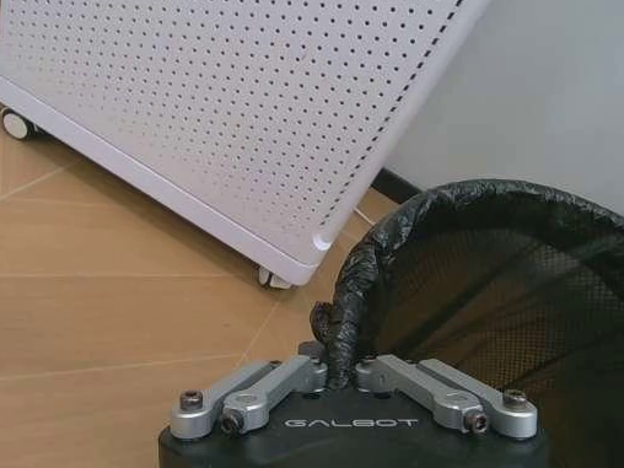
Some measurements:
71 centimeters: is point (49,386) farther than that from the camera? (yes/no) No.
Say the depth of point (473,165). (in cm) 105.7 centimeters.
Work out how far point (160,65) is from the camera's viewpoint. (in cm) 60.1 centimeters.
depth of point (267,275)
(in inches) 28.8 inches.
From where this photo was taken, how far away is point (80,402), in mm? 508 millimeters.
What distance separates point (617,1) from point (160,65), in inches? 30.9 inches.
